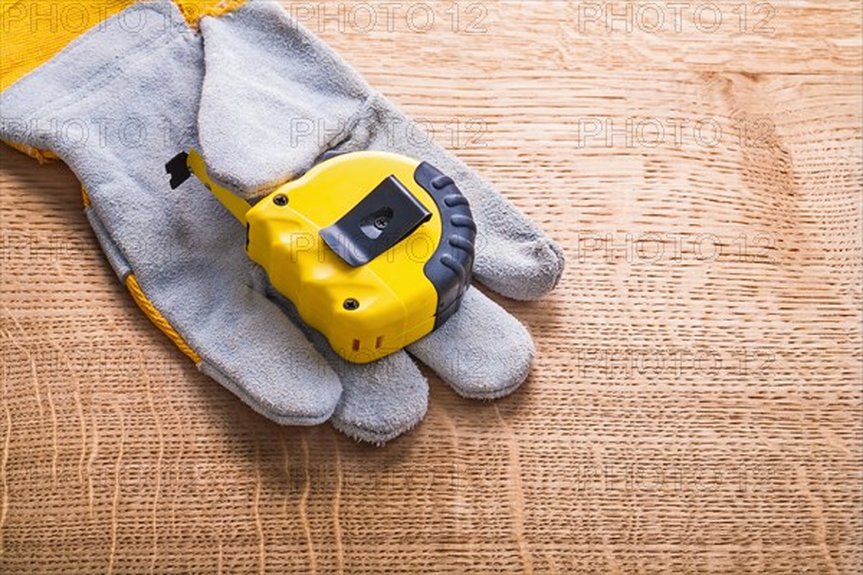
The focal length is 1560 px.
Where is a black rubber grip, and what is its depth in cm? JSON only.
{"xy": [450, 242], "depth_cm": 53.9}
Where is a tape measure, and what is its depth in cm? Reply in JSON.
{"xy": [358, 247], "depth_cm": 53.5}
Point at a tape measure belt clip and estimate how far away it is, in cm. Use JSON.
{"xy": [376, 223], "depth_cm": 54.1}
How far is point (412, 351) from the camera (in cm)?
55.8
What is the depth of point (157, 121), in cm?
58.9
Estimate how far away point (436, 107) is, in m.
0.621
